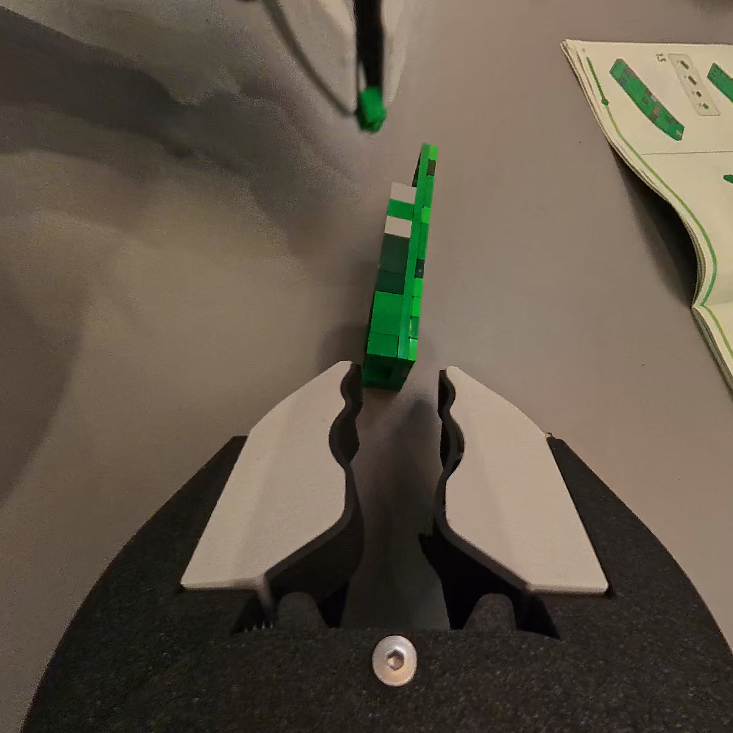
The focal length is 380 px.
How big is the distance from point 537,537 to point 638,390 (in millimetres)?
135

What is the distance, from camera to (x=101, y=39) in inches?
8.49

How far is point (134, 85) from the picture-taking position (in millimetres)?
206

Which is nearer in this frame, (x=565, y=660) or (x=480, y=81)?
(x=565, y=660)

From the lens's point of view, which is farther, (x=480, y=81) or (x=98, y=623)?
(x=480, y=81)

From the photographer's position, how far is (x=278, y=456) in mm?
88

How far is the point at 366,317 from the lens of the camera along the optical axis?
167mm

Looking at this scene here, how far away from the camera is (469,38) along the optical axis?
0.24 metres

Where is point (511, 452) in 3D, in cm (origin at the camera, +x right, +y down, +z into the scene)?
(3.5, 2.0, 8.5)

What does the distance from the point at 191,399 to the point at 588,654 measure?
5.57 inches

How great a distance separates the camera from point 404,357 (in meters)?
0.12

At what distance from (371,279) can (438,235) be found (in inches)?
1.63

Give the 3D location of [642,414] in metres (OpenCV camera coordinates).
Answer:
(0.124, 0.022, 0.156)

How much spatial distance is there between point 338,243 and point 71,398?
12.0 centimetres

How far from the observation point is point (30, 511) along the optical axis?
0.13 meters

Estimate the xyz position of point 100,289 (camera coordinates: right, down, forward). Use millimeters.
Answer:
(-103, -29, 163)

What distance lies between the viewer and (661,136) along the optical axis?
0.22 metres

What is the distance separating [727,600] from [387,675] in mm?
167

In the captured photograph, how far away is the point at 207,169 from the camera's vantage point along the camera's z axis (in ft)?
0.62

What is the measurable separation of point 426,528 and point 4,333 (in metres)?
0.17
